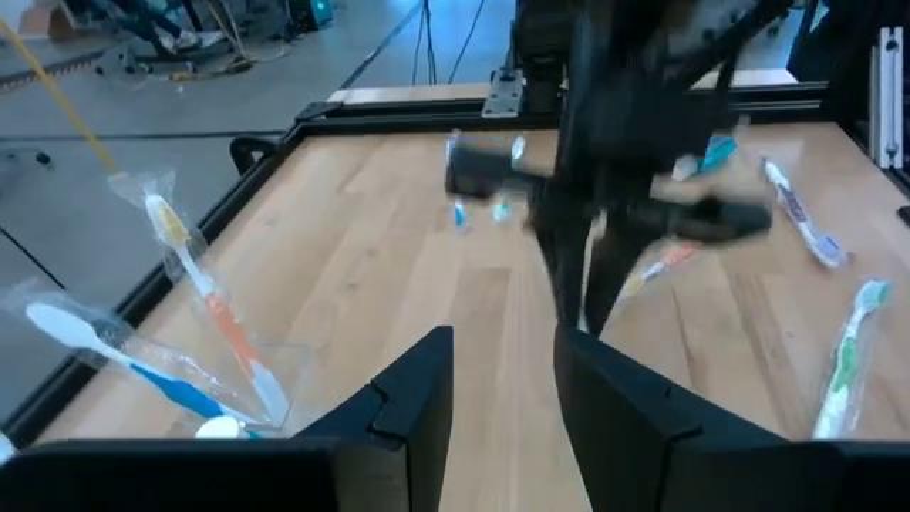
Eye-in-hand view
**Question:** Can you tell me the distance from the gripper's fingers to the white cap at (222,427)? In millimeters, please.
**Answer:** 190

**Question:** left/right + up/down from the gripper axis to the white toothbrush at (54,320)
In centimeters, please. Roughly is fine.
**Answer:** left: 22, down: 5

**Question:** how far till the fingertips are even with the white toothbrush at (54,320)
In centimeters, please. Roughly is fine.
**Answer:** 11

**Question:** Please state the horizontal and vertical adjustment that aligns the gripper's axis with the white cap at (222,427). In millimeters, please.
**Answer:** left: 130, down: 103

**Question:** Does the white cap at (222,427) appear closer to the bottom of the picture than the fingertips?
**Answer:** yes

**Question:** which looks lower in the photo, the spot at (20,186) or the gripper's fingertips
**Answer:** the gripper's fingertips

